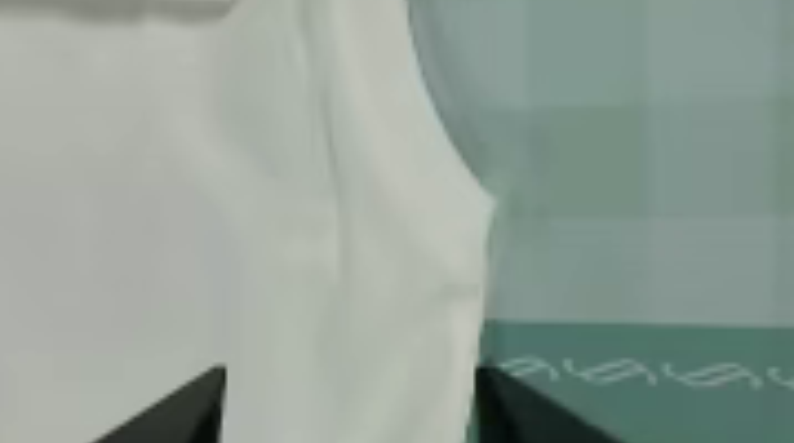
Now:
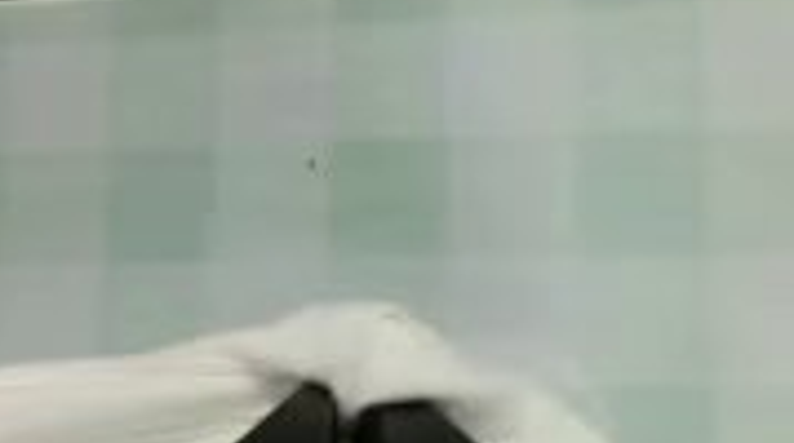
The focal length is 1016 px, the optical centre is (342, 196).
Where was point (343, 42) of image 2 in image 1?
out of view
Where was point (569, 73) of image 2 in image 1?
out of view
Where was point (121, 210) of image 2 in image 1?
out of view
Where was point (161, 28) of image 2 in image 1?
out of view
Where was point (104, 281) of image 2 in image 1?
out of view
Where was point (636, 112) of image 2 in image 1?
out of view
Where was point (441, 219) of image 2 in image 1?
out of view
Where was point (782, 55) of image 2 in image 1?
out of view
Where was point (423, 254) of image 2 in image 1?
out of view
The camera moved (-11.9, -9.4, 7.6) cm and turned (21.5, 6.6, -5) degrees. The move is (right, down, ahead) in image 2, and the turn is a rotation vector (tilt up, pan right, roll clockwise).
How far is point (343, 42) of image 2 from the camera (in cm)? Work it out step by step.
In image 1: out of view, so can't triangulate
Depth by eye ≈ 35.2 cm
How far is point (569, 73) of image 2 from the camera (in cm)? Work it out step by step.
In image 1: out of view, so can't triangulate
Depth by eye ≈ 33.7 cm
